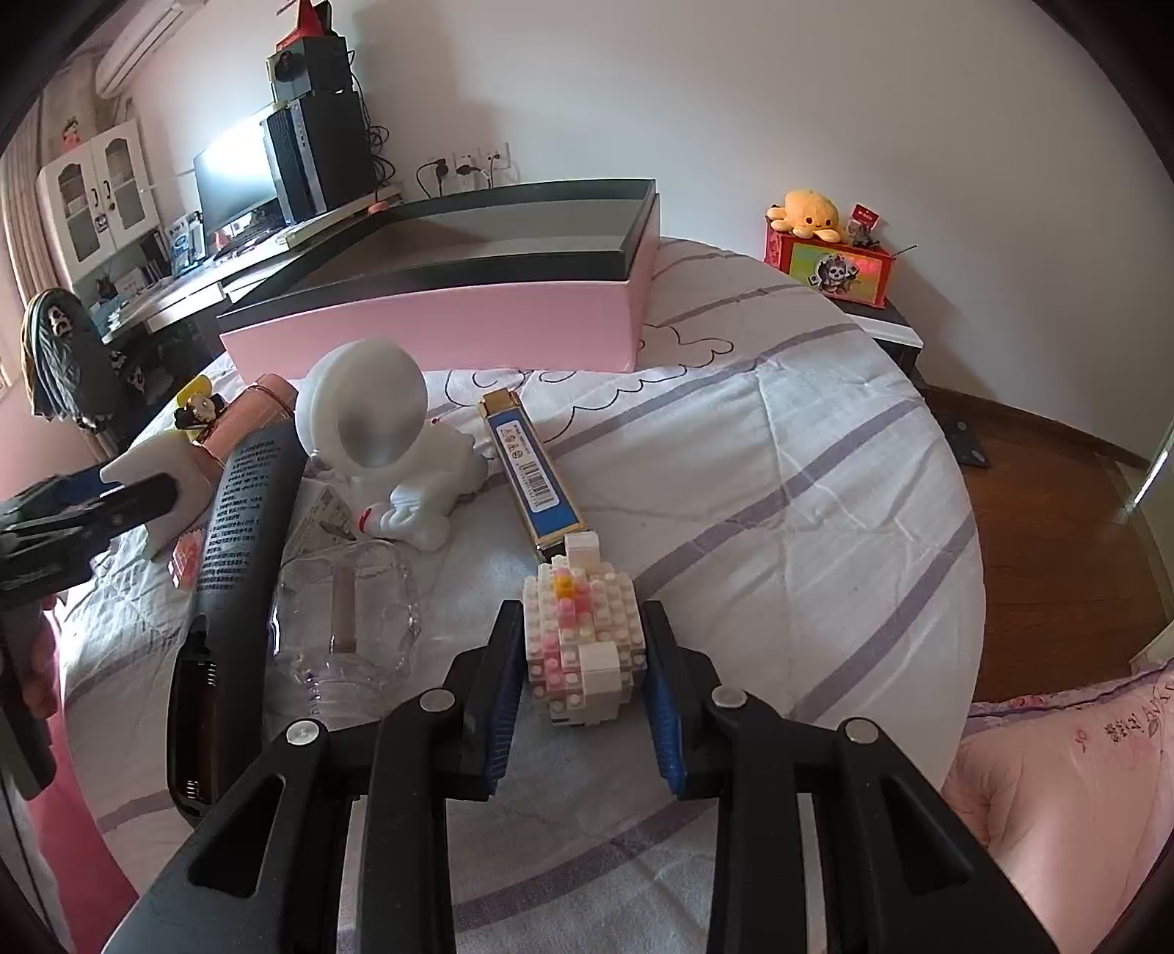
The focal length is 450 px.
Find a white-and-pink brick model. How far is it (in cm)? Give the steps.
Location: (585, 637)
Edges: (525, 635), (640, 622)
Span in pixels = √((640 - 525)² + (635 - 622)²) = 116 px
Real span ≈ 2.6 cm
Depth = focal length · real span / span in pixels = 450 · 2.6 / 116 = 10.1 cm
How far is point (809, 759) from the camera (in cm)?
6.2
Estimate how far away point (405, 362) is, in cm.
13.0
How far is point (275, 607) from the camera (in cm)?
11.2
